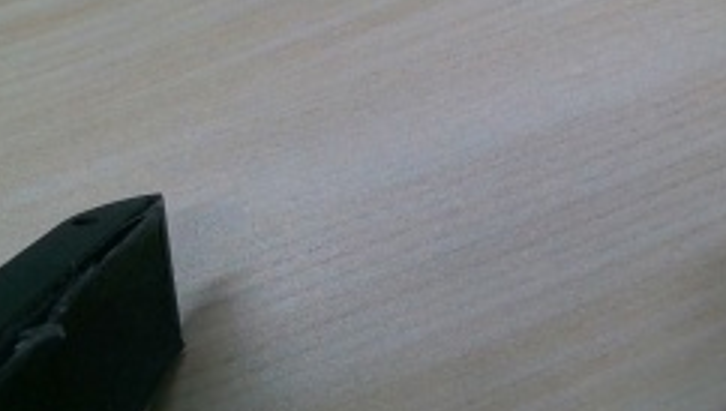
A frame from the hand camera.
1. Please compare point (472, 298) and point (442, 22) and say which is nearer to the camera. Tell me briefly.
It looks like point (472, 298) is nearer.
2. Camera distance of point (460, 172)? Tell me briefly.
Approximately 4.3 inches.
3. How far does the camera sit from point (304, 79)? Tell me briefly.
Somewhere near 4.7 inches.
4. Compute the depth of point (202, 244) in camera coordinates. Tell me briefly.
That's 4.3 inches.
